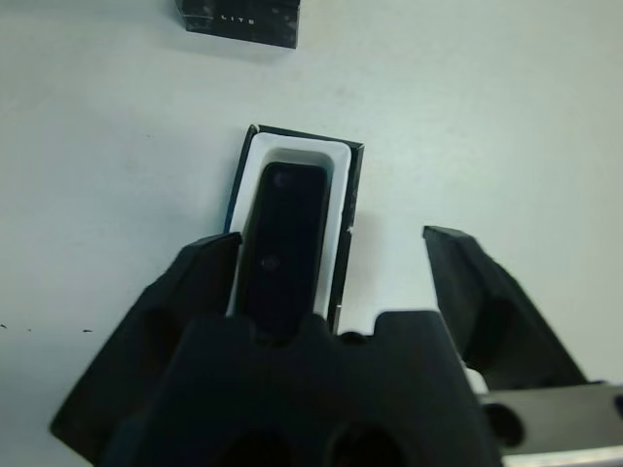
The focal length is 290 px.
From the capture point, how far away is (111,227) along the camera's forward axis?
0.13m

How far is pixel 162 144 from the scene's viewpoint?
13.8cm

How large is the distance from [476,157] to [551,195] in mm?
50

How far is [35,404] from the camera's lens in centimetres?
12.7

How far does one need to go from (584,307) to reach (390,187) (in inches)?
5.23

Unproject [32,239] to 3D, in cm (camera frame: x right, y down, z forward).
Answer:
(-13.2, -0.5, 12.9)

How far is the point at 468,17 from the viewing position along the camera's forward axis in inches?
6.29

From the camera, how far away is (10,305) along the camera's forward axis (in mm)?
127

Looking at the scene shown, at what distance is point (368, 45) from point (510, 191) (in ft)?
0.36

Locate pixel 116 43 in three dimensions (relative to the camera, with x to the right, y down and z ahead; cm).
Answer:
(-9.9, -10.0, 13.6)

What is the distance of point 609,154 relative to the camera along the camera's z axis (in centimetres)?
16.8

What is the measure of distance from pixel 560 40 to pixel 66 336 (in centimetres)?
30.9

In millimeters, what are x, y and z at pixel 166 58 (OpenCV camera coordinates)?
(-75, -93, 139)

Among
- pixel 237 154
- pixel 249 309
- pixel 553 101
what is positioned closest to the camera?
pixel 249 309

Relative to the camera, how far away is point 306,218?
0.12 m

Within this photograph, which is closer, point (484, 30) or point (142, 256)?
point (142, 256)

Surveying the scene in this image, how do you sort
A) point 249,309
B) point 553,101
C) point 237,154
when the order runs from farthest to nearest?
1. point 553,101
2. point 237,154
3. point 249,309

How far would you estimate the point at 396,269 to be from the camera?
0.15m

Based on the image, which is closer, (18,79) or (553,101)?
(18,79)

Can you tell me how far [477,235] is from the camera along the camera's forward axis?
0.16 meters

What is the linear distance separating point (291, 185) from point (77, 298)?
0.364 feet

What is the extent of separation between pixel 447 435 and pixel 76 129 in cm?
18.2
